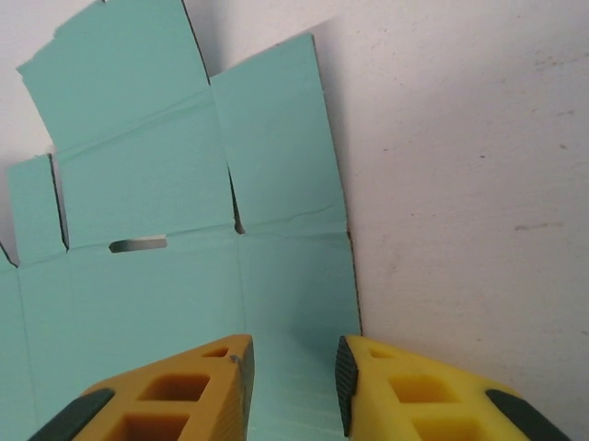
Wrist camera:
excess range of point (x=340, y=17) relative to point (x=489, y=302): 22 mm.
depth reading for point (x=289, y=129): 104 mm.
point (x=542, y=171) observed depth: 73 mm.
point (x=287, y=220) camera depth: 105 mm.
closest between point (x=219, y=379) and point (x=286, y=50): Point (x=219, y=379).
